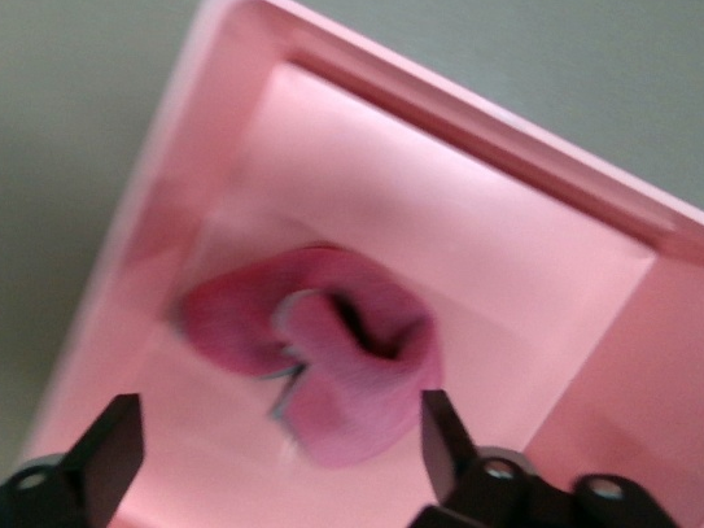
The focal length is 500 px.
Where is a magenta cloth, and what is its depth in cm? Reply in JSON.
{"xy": [318, 314], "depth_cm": 24.7}
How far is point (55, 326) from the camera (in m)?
0.299
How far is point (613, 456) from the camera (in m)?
0.236
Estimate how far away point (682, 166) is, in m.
0.252
